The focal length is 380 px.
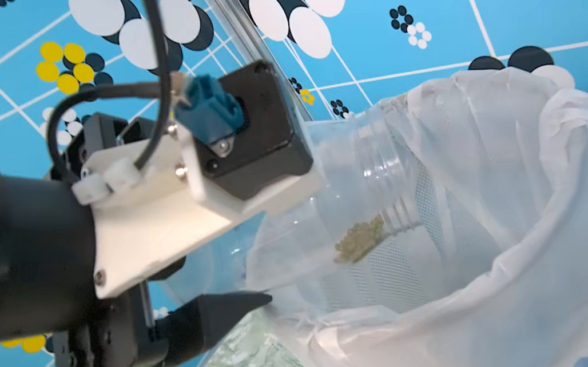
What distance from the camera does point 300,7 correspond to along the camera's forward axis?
0.645 metres

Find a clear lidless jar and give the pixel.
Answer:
(365,183)

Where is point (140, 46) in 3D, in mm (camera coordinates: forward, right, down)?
(666, -253, -213)

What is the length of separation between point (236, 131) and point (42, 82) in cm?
60.0

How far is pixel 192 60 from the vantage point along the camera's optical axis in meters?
0.715

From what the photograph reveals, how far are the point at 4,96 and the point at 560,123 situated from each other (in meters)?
0.667

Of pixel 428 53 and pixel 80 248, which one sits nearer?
pixel 80 248

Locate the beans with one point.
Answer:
[360, 237]

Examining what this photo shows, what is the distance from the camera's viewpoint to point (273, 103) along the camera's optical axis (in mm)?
122

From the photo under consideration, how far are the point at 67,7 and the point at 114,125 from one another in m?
0.542

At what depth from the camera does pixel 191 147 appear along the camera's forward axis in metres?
0.120

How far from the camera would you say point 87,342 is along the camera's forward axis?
16.0 cm

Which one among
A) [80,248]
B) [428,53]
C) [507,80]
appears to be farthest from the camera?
[428,53]

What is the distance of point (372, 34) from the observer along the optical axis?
58.9cm

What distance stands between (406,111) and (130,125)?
0.233 metres

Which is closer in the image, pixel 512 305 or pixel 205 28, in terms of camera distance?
pixel 512 305

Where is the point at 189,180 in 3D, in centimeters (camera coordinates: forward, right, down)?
(11.9, -3.1, -0.1)

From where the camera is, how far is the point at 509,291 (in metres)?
0.164

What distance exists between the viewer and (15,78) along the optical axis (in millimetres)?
575
